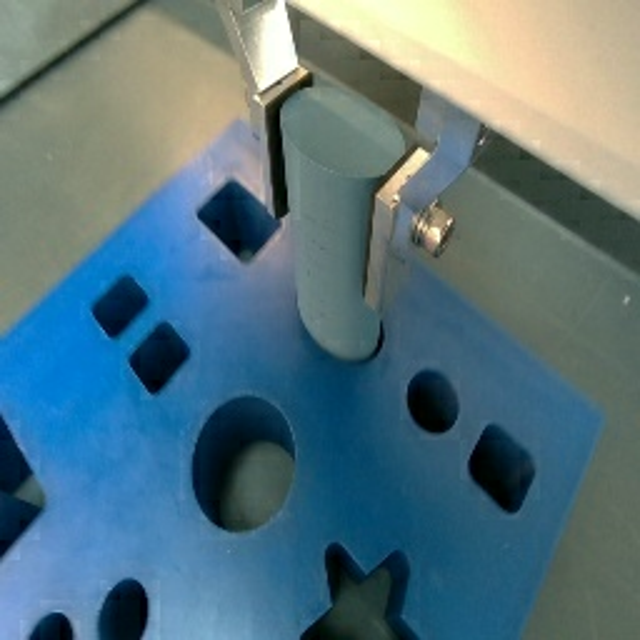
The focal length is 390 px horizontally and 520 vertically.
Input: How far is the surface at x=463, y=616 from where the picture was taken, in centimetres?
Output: 13.7 centimetres.
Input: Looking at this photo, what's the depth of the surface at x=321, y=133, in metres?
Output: 0.120 metres.
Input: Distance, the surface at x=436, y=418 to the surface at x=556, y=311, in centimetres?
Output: 11.2 centimetres.
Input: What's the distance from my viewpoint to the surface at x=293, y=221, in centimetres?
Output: 14.0 centimetres.
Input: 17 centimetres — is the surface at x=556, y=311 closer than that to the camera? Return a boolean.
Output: False
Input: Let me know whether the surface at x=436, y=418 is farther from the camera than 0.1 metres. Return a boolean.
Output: True
